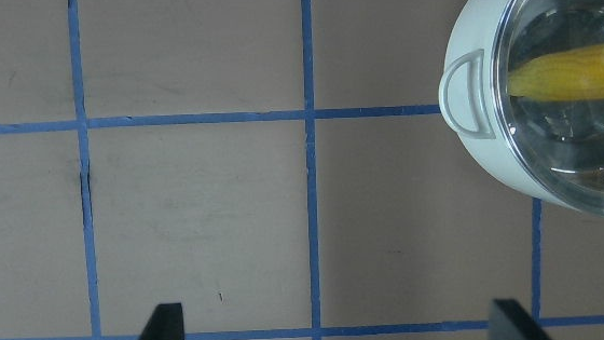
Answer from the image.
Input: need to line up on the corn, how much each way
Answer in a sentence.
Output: That's 24.5 cm right and 8.1 cm up.
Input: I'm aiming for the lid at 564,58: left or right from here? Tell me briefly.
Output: Right, I think.
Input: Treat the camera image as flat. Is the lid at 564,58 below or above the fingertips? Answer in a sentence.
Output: In the camera image, the lid at 564,58 is above the fingertips.
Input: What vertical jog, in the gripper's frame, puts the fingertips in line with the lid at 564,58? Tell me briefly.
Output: A correction of 9.3 cm up.
